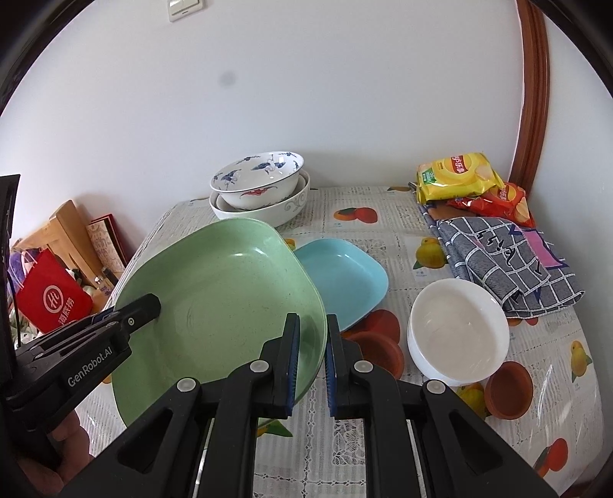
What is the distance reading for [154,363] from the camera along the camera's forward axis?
128 millimetres

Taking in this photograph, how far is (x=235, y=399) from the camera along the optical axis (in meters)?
0.059

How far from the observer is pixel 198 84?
37.2 centimetres

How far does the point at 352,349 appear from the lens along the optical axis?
0.089m

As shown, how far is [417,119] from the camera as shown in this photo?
0.417 metres

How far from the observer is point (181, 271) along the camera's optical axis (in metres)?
0.167

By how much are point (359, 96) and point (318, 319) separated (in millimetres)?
478

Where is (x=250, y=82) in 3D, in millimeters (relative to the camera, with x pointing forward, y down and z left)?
(381, -375, 128)

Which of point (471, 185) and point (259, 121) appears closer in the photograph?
point (471, 185)

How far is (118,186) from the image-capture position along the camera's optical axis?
20.83 inches

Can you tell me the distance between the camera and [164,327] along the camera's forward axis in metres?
0.145

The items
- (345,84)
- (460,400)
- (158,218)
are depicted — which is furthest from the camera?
(158,218)

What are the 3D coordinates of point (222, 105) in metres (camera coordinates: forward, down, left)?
(0.413, -0.344, 0.197)

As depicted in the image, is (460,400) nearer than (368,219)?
Yes

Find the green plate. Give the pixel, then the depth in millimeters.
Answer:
[218, 291], 158 millimeters

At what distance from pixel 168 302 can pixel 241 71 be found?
478 millimetres

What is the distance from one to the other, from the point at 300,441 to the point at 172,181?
0.638 metres

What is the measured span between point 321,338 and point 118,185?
0.789m
